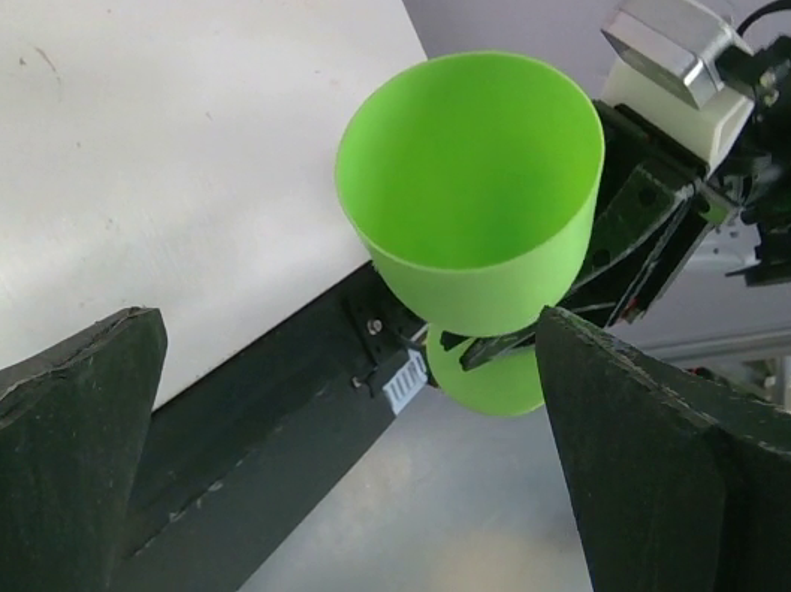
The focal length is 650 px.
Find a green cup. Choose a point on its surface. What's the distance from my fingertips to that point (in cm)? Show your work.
Where the fingertips would meet: at (345, 324), depth: about 14.9 cm
Green cup: at (468, 162), depth: about 24.5 cm
Ahead = object depth - fingertip depth = 24.5 - 14.9 = 9.6 cm
Right of the fingertips: about 4.5 cm
Down from the fingertips: about -4.9 cm
Total distance = sqrt(ahead^2 + right^2 + down^2) = sqrt(9.6^2 + 4.5^2 + (-4.9)^2) = 11.7 cm
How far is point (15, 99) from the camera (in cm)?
39.6
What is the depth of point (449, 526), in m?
0.60
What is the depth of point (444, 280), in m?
0.19
